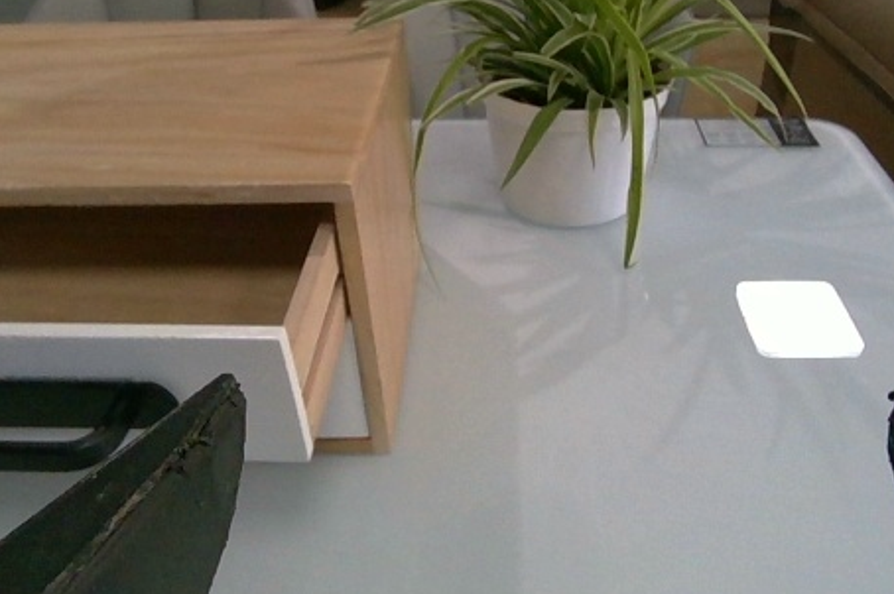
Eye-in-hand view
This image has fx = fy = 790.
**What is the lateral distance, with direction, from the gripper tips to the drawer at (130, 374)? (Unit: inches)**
6.6 inches left

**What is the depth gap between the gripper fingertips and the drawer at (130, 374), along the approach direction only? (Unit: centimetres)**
About 18.5 centimetres

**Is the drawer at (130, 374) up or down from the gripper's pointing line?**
Down

